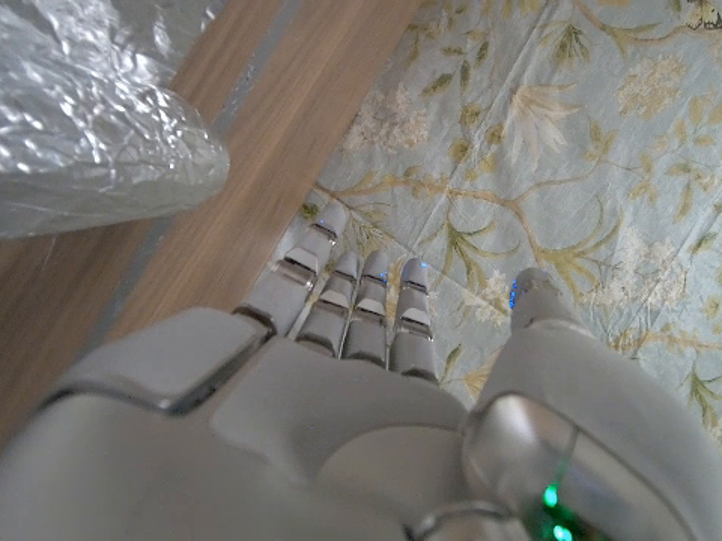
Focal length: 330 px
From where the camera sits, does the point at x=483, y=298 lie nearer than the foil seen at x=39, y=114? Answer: No
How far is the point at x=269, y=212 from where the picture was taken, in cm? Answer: 42.1cm.
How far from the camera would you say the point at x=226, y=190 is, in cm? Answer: The point at x=226, y=190 sits about 30.7cm away.
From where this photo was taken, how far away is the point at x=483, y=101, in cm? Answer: 47.2cm or so.
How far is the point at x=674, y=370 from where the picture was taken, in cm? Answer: Maybe 45.8cm.
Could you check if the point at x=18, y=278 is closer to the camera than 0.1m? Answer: No
